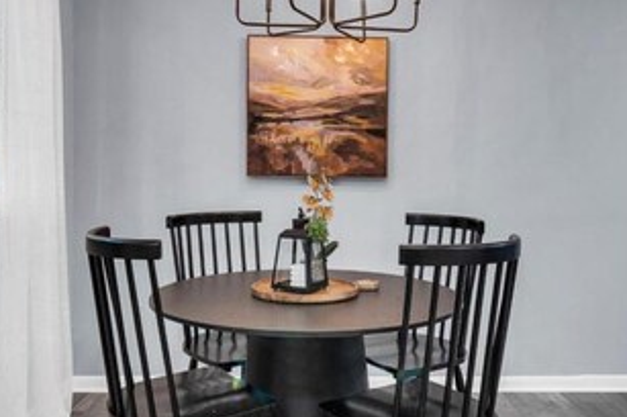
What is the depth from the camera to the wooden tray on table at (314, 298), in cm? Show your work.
Opposite edges: (250, 290), (360, 291)
Physical span across the view ≈ 38.5 cm
Span in the image = sqrt((360 - 250)^2 + (291 - 290)^2) = 110 px
Focal length ≈ 650 px
Depth = focal length * physical span / span in the image = 650 * 38.5 / 110 = 227.5 cm
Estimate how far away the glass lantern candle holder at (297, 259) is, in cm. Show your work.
Opposite edges: (300, 214), (300, 294)
Physical span across the view ≈ 28.7 cm
Span in the image = 294 - 214 = 80 px
Depth = focal length * physical span / span in the image = 650 * 28.7 / 80 = 233.2 cm
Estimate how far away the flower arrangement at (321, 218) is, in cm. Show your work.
Opposite edges: (321, 168), (326, 257)
Physical span across the view ≈ 32.0 cm
Span in the image = sqrt((326 - 321)^2 + (257 - 168)^2) = 89 px
Depth = focal length * physical span / span in the image = 650 * 32.0 / 89 = 233.7 cm
